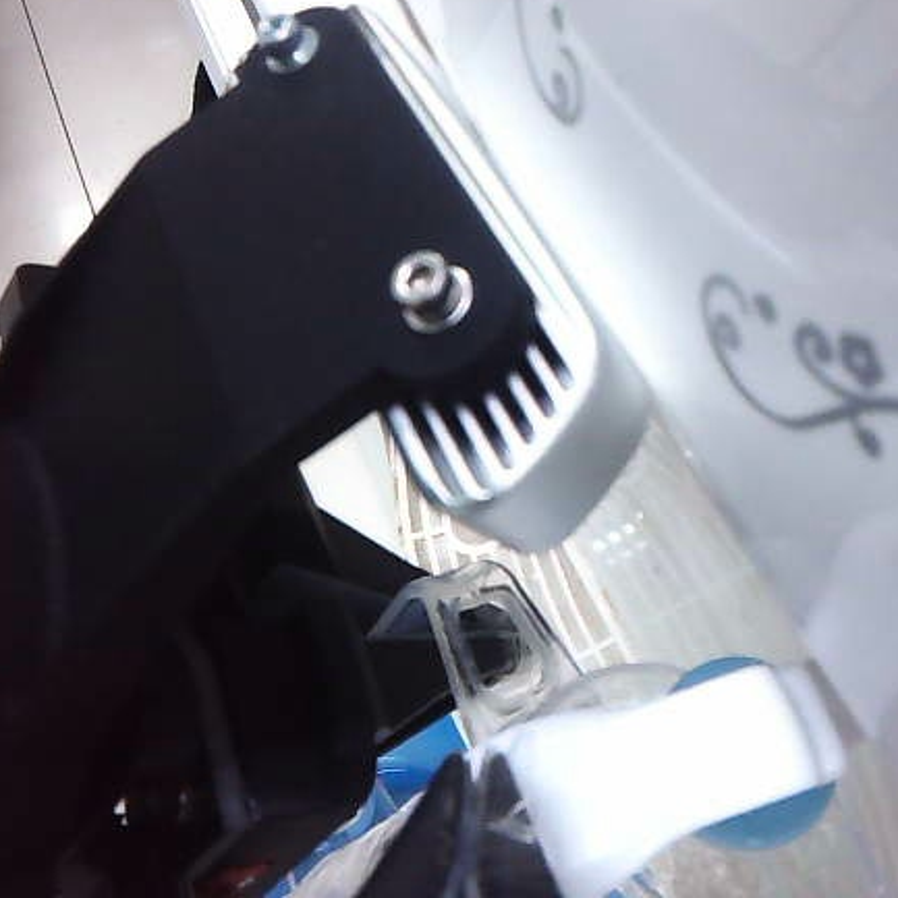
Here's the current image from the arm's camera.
Lining my fingers up with the vertical switch at (668, 762) takes a sideways move of 0.021 metres to the right.
The scene depth at the vertical switch at (668, 762) is 0.101 metres.
